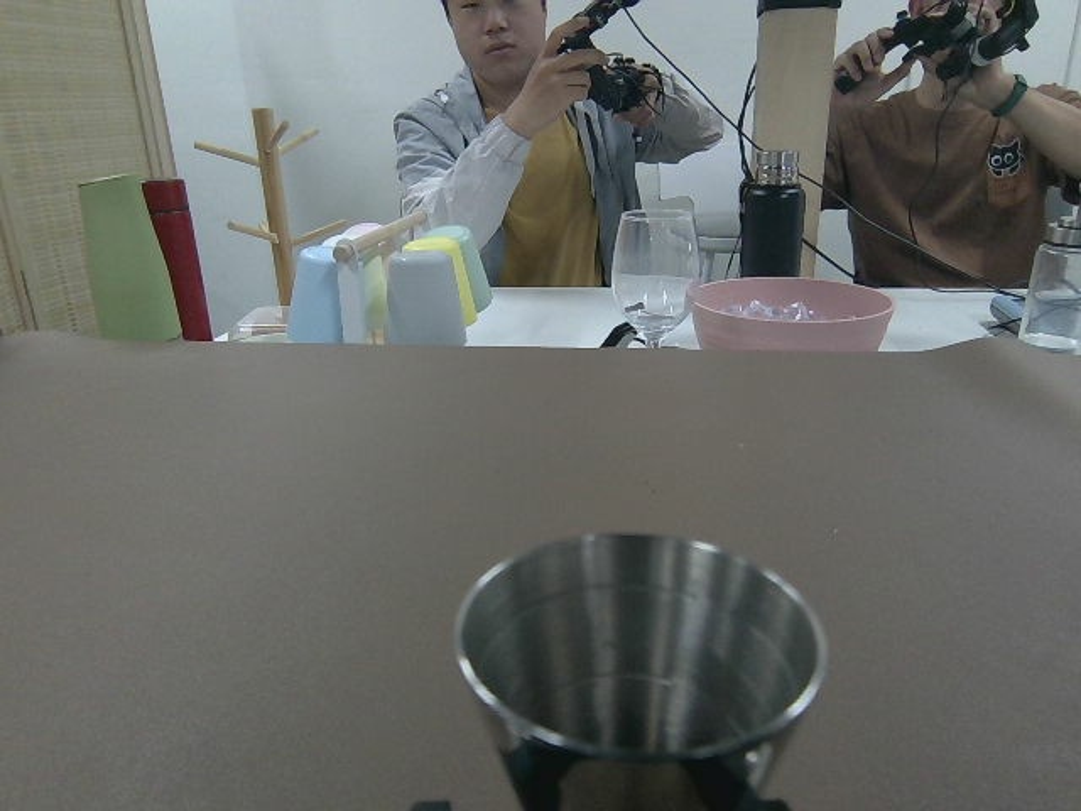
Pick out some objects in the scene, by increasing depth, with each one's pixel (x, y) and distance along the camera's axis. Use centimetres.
1. clear wine glass: [656, 271], 64.6 cm
2. pastel plastic cup: [423, 299], 69.3 cm
3. green vase: [132, 296], 70.5 cm
4. pastel plastic cup: [315, 315], 71.1 cm
5. red thermos bottle: [166, 200], 75.9 cm
6. pink bowl: [848, 316], 81.8 cm
7. black thermos bottle: [772, 205], 91.2 cm
8. wooden mug tree: [276, 230], 98.9 cm

